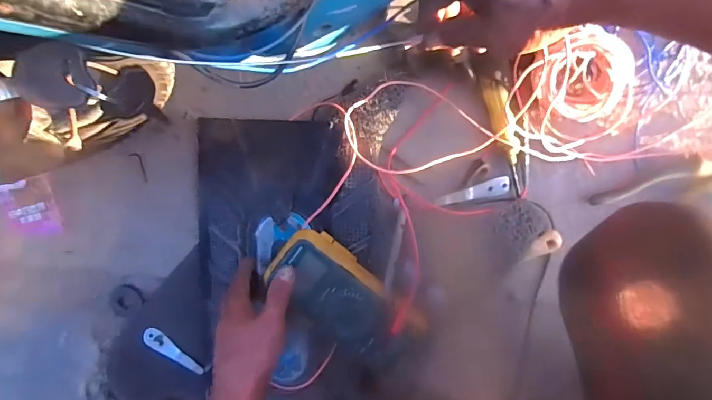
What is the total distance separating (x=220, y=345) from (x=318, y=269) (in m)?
0.13

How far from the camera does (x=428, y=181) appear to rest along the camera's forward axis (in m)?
0.51

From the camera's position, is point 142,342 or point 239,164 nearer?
point 239,164

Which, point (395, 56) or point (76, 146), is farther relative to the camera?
point (395, 56)

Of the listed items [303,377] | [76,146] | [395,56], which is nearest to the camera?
[76,146]

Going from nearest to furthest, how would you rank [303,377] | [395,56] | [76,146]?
[76,146] → [395,56] → [303,377]

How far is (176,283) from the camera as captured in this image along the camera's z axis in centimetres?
60.9

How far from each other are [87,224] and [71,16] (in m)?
0.57

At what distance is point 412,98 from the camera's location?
1.687 ft

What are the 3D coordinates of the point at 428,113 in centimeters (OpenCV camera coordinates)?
(9.2, -11.0, 51.9)

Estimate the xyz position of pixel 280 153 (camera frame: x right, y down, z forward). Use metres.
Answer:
(-0.095, -0.059, 0.515)

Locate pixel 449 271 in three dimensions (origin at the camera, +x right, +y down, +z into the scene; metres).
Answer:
(0.120, 0.091, 0.529)

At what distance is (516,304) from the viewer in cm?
52.9

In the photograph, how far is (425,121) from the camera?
0.52 meters

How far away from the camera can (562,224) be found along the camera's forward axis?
1.690 ft

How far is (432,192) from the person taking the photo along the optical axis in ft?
1.68

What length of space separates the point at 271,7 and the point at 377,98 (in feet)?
0.93

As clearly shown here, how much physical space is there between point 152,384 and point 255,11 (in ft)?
2.05

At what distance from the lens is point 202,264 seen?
1.911ft

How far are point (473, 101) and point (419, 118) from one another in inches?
2.71

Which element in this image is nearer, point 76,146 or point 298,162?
point 76,146

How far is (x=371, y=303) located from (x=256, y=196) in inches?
7.75

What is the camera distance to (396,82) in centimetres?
50.7
